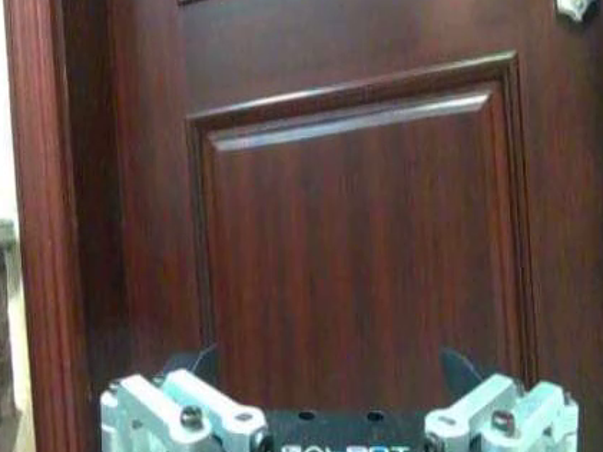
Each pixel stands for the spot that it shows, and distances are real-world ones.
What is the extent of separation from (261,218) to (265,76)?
14.7 cm

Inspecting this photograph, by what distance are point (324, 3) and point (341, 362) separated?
0.361 m

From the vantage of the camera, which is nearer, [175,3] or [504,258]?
[504,258]

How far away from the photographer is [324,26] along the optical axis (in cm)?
61.1

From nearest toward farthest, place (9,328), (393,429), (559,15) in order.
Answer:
(393,429)
(559,15)
(9,328)

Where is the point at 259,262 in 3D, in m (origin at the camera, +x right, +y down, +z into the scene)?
(-0.057, 0.037, 0.645)

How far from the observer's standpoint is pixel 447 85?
1.883ft

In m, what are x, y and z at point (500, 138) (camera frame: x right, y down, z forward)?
(0.245, -0.082, 0.561)

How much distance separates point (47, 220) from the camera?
23.36 inches

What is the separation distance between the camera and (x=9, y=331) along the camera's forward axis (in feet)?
2.016

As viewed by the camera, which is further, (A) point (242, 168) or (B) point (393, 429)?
(A) point (242, 168)

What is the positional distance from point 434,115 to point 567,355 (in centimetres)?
26.9

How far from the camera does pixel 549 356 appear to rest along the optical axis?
55.5 centimetres

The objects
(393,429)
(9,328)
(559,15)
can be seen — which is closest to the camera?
(393,429)

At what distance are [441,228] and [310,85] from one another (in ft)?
0.732

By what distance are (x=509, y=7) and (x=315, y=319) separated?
1.260 ft

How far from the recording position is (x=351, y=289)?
2.014 feet

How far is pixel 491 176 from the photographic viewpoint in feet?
1.853

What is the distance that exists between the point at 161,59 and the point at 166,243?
203 mm

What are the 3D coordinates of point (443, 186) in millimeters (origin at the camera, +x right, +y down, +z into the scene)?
(179, -38, 580)

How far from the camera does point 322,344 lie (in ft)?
2.057

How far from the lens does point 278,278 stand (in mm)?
639

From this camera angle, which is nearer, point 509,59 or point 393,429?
point 393,429
